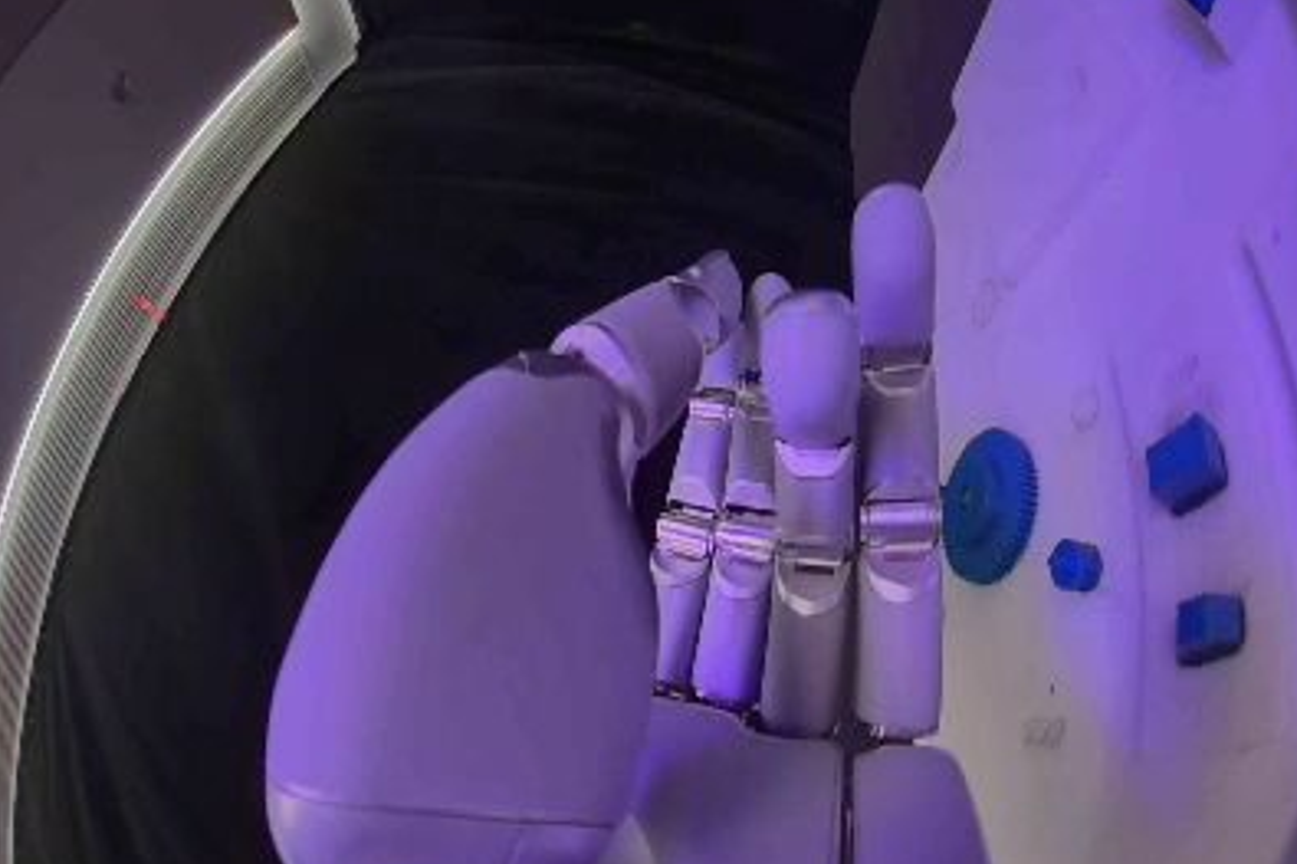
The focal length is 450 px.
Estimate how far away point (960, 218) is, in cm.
23.6
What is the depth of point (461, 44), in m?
1.242
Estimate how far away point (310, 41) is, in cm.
128.4
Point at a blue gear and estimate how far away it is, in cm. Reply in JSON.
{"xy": [989, 507], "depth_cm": 15.2}
